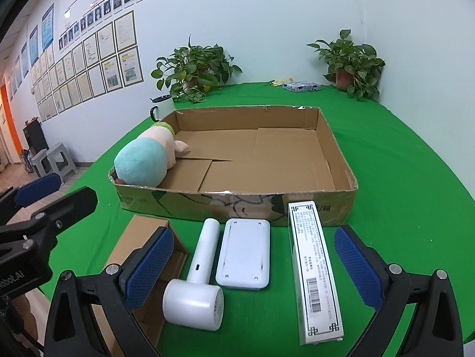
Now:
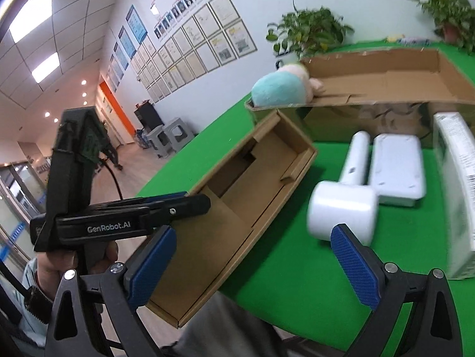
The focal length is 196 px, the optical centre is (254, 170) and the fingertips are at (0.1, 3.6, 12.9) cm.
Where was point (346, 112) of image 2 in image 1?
[198, 200]
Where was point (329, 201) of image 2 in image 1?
[178, 298]
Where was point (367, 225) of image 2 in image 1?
[211, 316]
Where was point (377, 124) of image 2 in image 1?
[228, 210]
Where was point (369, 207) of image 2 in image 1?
[211, 303]
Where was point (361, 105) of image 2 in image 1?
[212, 195]
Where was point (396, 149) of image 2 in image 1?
[244, 238]
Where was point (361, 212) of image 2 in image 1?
[205, 307]
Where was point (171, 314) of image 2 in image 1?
out of view
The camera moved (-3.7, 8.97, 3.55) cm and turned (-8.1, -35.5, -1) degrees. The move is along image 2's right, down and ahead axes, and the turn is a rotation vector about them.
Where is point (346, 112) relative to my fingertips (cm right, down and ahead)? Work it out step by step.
In image 1: (198, 200)
Lens distortion: too large to triangulate
Depth by eye ≈ 26.5 cm
Right of the camera ≈ 14.1 cm
Down from the camera ≈ -8.8 cm
Offset = (right, down, depth) - fingertips = (14.1, -8.8, 26.5) - (0.1, 3.6, 12.9) = (14.0, -12.4, 13.6) cm
If I closed now, would that point be between the fingertips? no
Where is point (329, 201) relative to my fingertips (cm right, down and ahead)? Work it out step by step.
In image 1: (178, 298)
Lens distortion: too large to triangulate
Depth by eye ≈ 17.2 cm
Right of the camera ≈ 7.0 cm
Down from the camera ≈ 2.9 cm
Offset = (right, down, depth) - fingertips = (7.0, 2.9, 17.2) - (0.1, 3.6, 12.9) = (6.9, -0.7, 4.3) cm
If I closed now, would that point be between the fingertips? no
